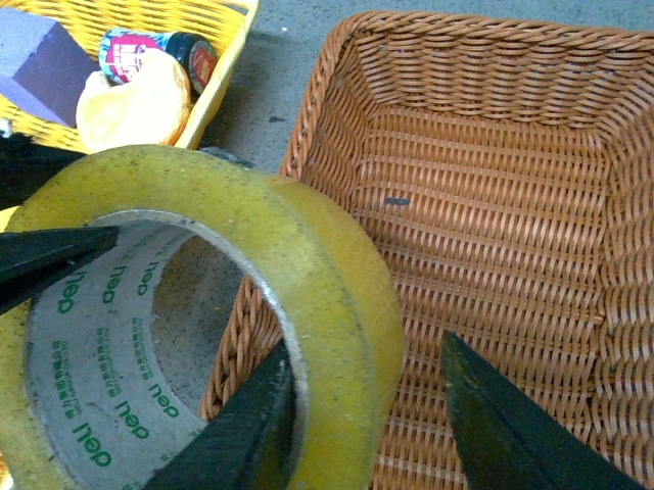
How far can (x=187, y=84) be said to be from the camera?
282 mm

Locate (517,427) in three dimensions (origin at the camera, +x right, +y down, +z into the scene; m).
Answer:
(0.032, 0.030, 0.068)

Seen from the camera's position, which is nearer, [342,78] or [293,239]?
[293,239]

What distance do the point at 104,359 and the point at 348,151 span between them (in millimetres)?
209

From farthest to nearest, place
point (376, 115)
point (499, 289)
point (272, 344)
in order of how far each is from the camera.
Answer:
point (376, 115), point (499, 289), point (272, 344)

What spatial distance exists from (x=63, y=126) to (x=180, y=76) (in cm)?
14.3

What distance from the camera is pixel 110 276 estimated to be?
4.96 inches

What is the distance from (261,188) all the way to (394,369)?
0.053 m

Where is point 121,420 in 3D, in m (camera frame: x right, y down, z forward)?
(-0.065, 0.053, 0.126)

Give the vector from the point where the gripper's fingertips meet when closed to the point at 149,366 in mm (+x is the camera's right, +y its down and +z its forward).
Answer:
(-72, 20, 45)

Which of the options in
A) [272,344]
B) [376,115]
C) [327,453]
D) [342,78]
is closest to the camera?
[327,453]

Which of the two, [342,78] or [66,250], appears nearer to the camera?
[66,250]

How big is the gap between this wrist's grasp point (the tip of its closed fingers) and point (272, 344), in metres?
0.137

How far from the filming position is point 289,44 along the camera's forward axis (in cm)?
36.2

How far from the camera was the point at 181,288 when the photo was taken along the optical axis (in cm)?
29.5

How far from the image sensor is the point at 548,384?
0.237 m

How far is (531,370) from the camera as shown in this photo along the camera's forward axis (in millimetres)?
241

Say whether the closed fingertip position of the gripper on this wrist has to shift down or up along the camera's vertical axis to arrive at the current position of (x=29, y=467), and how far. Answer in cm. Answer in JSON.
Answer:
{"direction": "down", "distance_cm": 3.5}

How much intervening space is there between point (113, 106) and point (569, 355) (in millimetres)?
336

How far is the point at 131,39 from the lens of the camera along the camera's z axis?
305 mm

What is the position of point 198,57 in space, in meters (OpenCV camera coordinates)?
(-0.097, -0.145, 0.304)

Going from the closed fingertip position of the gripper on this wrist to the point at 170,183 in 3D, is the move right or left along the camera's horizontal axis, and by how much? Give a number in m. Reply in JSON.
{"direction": "left", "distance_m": 0.043}

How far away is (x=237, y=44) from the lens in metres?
0.286

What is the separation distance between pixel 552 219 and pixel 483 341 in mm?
94

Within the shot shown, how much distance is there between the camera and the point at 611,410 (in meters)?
0.222

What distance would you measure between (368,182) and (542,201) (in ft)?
0.388
